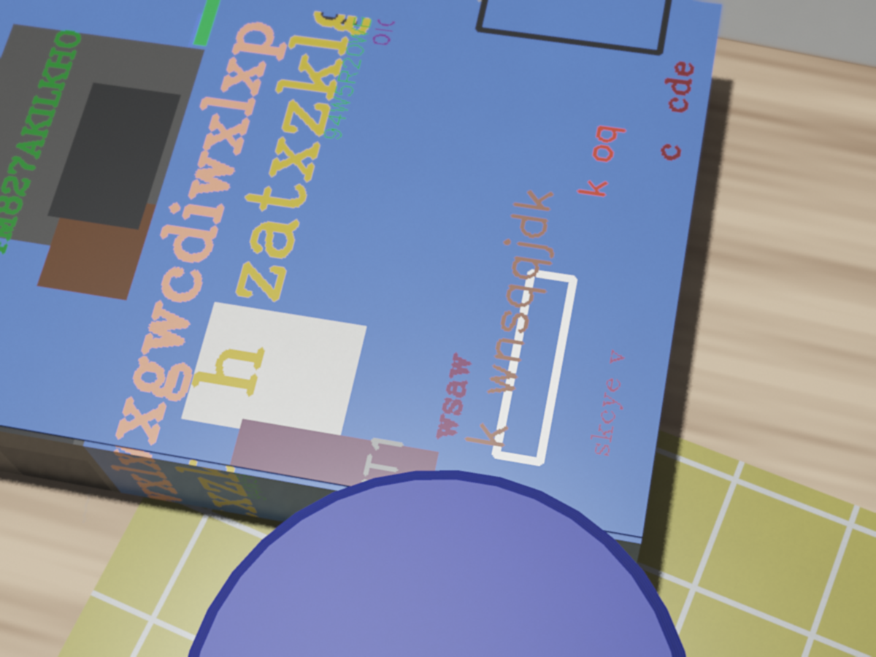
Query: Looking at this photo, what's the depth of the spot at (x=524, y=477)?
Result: 278 mm
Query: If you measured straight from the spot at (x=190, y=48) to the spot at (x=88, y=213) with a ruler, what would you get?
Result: 43 mm
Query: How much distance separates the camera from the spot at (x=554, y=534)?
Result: 188 mm
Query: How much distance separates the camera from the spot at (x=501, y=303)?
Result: 292 mm
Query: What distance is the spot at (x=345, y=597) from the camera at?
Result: 187 mm
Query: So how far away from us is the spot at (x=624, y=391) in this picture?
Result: 283 mm
